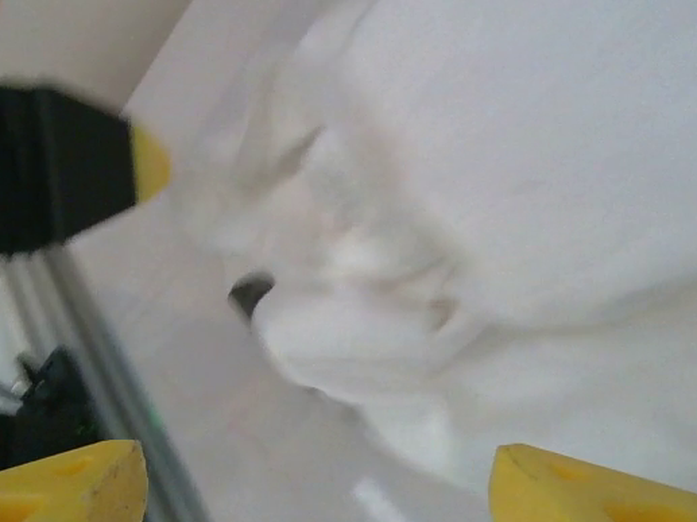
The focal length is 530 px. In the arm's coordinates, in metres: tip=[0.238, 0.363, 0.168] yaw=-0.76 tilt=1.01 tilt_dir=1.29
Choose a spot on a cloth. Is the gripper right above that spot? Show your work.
Cloth: pixel (481, 180)
Spot straight below the gripper: (541, 482)
Offset right in the picture ≈ 0.016 m (as if seen from straight overhead; perspective puts the point's pixel left of the landing spot)
Offset up in the picture ≈ 0.089 m
Picture right, in the arm's axes = (cos(yaw), sin(yaw)) = (cos(-0.76), sin(-0.76)) = (0.725, -0.689)
Picture up, in the arm's axes = (-sin(yaw), cos(yaw)) = (0.689, 0.725)
Move = offset right × picture right + offset up × picture up = 0.016 × (0.725, -0.689) + 0.089 × (0.689, 0.725) = (0.073, 0.054) m
Goal = tip + move = (0.238, 0.363) + (0.073, 0.054) = (0.311, 0.417) m
Length of the move = √(0.073² + 0.054²) = 0.091 m
Lined up (within 0.02 m)? 0.091 ≥ 0.02, so no
